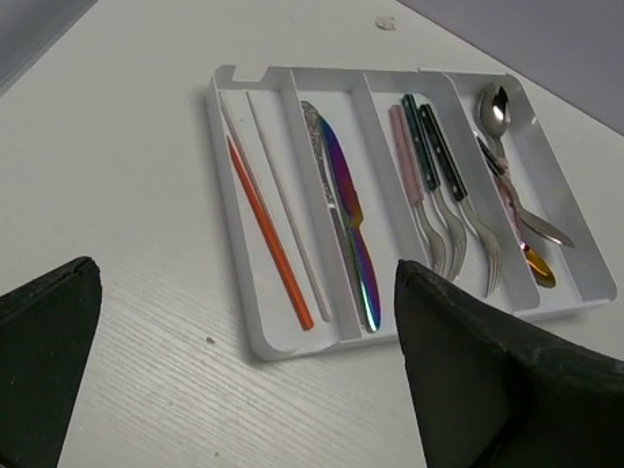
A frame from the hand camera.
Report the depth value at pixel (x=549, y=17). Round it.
About 63 centimetres from the camera.

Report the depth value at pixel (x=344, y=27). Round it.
About 61 centimetres from the camera.

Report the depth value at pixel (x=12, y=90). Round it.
About 43 centimetres from the camera.

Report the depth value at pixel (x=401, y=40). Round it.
About 64 centimetres from the camera.

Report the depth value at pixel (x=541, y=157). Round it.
About 60 centimetres from the camera.

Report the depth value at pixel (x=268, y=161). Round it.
About 49 centimetres from the camera.

